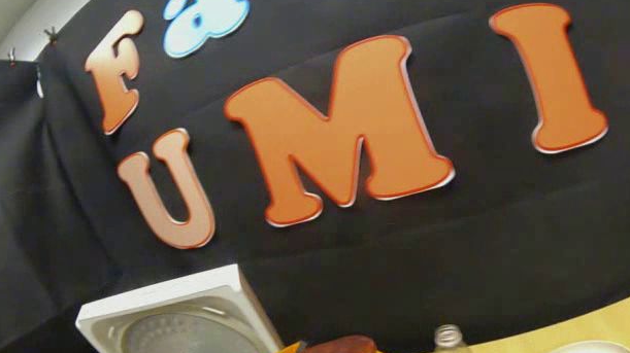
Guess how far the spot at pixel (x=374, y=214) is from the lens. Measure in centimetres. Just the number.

58.7

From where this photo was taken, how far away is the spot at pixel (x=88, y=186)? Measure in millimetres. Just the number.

866

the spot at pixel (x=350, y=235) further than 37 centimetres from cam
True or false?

True.

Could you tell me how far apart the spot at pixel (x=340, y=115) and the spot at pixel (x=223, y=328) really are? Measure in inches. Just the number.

16.7

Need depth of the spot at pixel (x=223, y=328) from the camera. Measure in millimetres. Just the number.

316

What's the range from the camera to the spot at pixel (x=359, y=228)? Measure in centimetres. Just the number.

60.2

